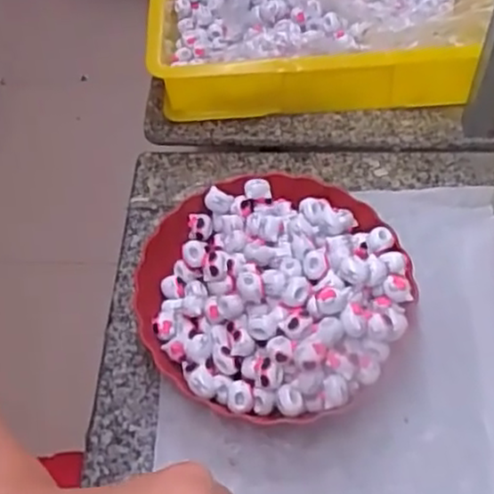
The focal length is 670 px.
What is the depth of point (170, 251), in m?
0.577
